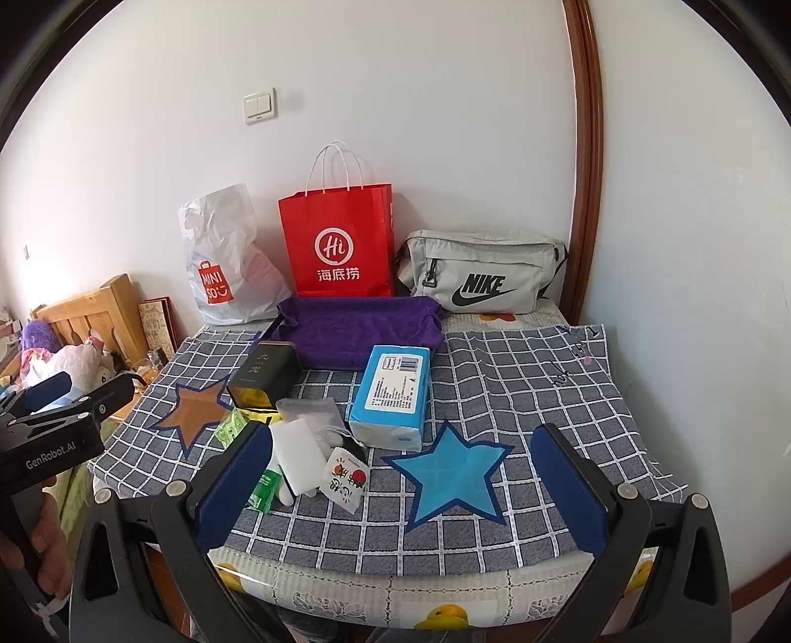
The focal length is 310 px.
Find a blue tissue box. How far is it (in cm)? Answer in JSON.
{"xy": [388, 409], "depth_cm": 37.3}
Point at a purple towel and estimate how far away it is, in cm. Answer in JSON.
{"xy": [333, 333], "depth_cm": 61.8}
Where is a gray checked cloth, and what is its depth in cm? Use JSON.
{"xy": [498, 385], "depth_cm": 47.2}
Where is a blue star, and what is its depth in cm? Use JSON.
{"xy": [451, 474], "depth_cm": 34.5}
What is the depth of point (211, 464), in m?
0.074
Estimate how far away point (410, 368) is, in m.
0.436
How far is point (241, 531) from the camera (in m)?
0.272
